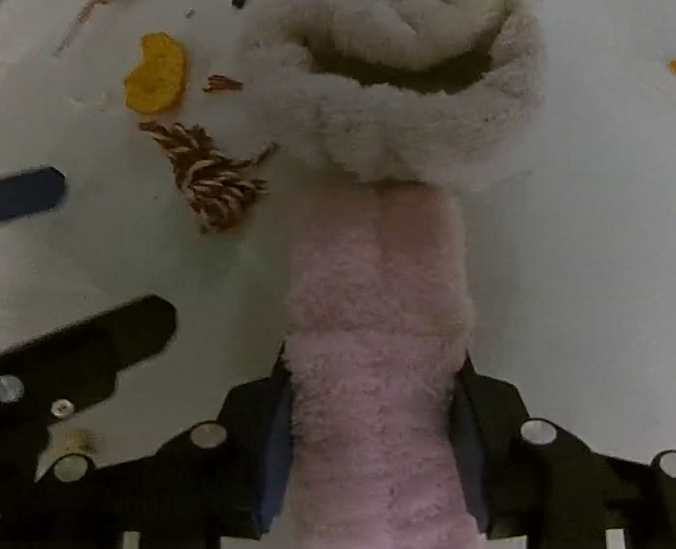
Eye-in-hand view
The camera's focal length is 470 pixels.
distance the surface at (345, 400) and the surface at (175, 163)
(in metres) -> Roughly 0.097 metres in a straight line.
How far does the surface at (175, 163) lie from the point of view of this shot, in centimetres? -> Depth: 14.4 centimetres.
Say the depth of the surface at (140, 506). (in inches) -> Depth: 2.5 inches.
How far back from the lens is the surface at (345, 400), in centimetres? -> I'd say 9.4 centimetres.
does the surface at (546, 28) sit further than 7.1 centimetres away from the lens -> Yes
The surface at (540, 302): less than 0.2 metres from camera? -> Yes
